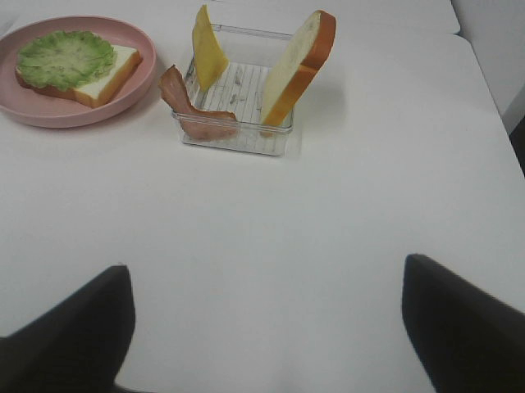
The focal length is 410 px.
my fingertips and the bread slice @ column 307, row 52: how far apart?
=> ~34.0 centimetres
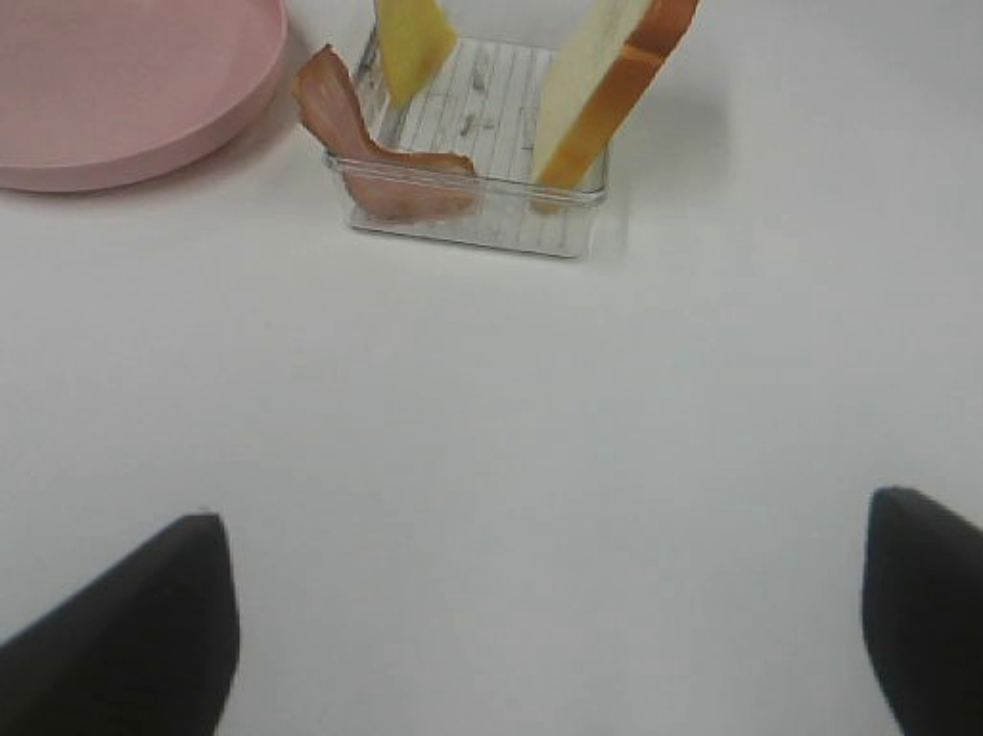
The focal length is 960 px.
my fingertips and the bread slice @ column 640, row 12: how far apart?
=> ~34.3 centimetres
